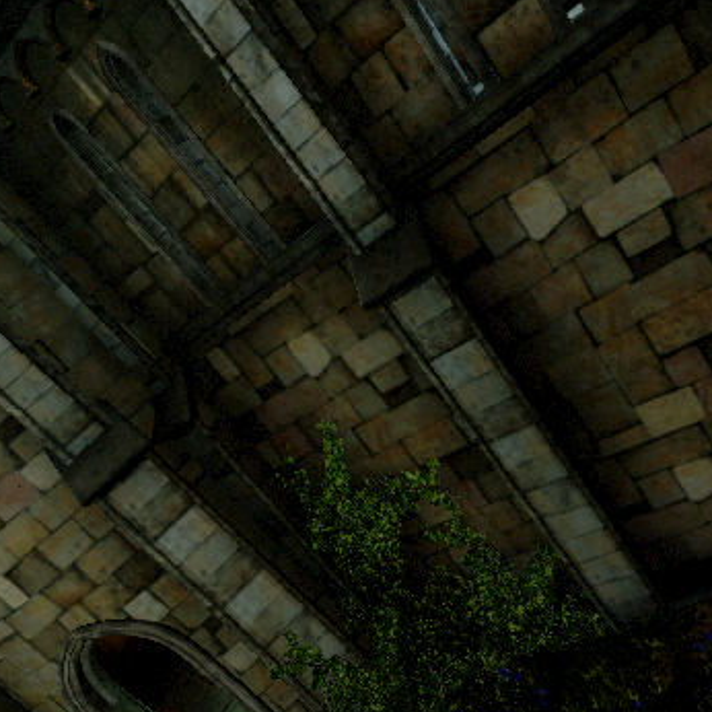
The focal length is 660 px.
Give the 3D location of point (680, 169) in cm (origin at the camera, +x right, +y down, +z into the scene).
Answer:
(286, -160, 591)

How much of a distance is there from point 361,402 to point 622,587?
3.82m

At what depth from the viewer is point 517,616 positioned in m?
8.19

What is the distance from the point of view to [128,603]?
8.29 metres

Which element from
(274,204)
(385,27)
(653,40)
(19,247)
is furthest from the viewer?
(19,247)

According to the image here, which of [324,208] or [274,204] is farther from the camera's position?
[274,204]

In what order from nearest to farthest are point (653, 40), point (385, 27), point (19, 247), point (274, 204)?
point (653, 40), point (385, 27), point (274, 204), point (19, 247)

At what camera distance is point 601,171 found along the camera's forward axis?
20.1 feet

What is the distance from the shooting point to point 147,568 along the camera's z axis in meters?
8.30

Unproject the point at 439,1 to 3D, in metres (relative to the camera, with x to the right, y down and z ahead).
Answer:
(0.72, -2.93, 5.94)

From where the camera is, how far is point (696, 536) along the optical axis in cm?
732

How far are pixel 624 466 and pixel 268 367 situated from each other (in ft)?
14.3

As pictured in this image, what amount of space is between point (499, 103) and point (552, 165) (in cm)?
75

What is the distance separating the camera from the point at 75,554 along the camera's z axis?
8.12 metres

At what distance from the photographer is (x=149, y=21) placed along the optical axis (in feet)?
22.0

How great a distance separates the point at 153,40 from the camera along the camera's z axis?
22.2ft

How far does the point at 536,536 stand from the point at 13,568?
6535 mm

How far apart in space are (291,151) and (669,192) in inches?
137

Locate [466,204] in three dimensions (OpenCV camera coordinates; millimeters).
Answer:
(1094, -1433, 6636)

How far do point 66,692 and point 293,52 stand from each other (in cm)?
820

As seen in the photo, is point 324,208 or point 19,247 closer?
point 324,208

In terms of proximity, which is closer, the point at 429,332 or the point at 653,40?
the point at 653,40

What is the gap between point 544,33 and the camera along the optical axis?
19.3ft
